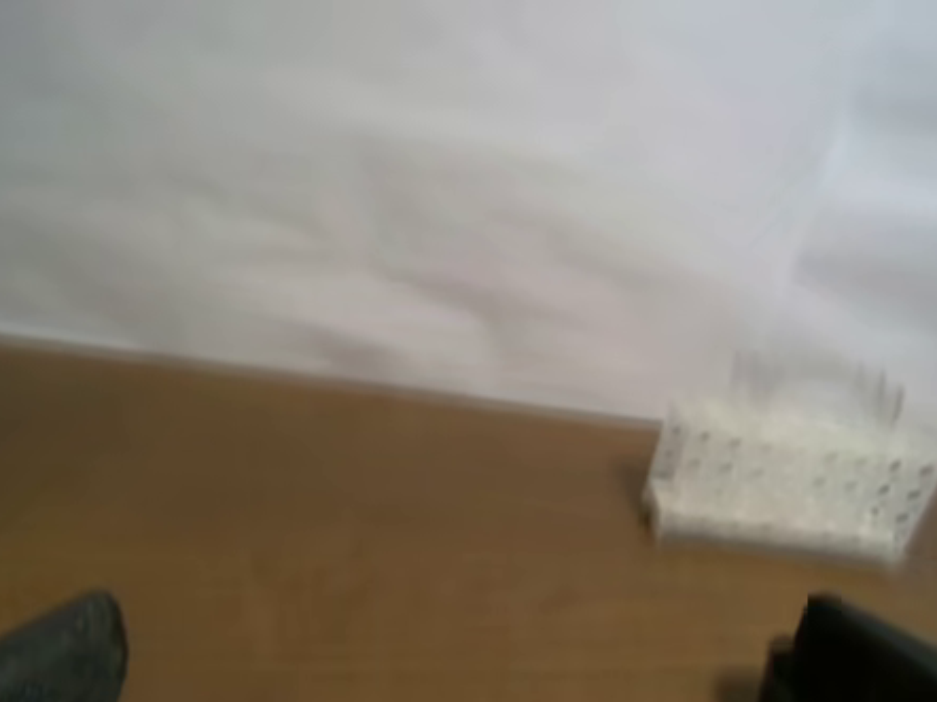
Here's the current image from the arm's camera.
Q: Tell me the distance from the camera to the white perforated plastic rack located at (810, 478). Report lengths in inches. No need to be exact.
A: roughly 19 inches
Q: State the lateral offset of the white perforated plastic rack located at (810, 478) with respect to the gripper tips. Report lengths in inches. No need to be exact.
A: right by 9 inches
